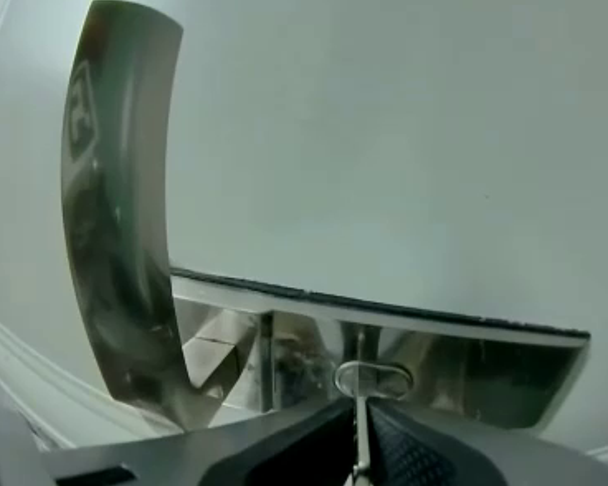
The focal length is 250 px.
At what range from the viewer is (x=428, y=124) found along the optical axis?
90mm

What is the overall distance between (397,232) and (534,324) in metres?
0.088

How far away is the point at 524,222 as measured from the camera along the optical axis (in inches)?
3.33

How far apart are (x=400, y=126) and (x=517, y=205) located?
0.062m

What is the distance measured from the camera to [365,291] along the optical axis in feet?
0.347

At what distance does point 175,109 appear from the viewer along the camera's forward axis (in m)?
0.117

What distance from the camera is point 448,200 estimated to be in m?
0.092

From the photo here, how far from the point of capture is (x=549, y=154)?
0.077 metres

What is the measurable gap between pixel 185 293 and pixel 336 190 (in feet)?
0.321

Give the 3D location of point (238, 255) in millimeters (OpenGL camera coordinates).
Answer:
(-30, -5, -116)

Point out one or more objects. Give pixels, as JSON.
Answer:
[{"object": "shiny door handle", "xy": [119, 217]}]

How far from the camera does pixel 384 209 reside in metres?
0.099

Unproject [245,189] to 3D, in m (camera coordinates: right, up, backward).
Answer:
(-0.026, 0.023, -0.111)

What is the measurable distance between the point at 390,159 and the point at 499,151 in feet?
0.158

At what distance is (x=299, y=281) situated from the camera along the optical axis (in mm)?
112
